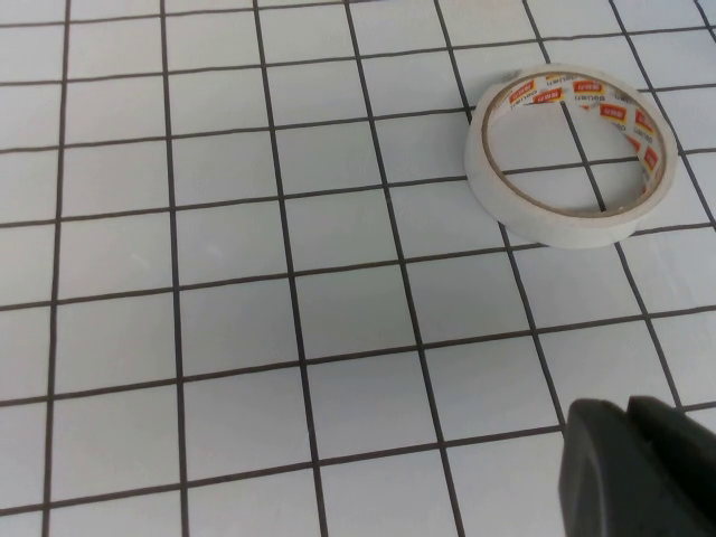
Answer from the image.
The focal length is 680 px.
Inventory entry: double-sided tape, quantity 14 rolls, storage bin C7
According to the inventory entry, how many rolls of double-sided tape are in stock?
There are 14 rolls in stock.

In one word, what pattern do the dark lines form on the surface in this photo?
Grid

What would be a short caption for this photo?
Roll of tape on a white grid surface

Does the tape roll @ <572, 150> sit beyond the 50 cm mark from the camera?
no

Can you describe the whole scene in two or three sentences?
A white roll of tape lies flat on a white surface crossed by dark grid lines. The inside of the roll has a printed label in red, orange and white. A dark object, probably part of the gripper, shows in the bottom right corner.

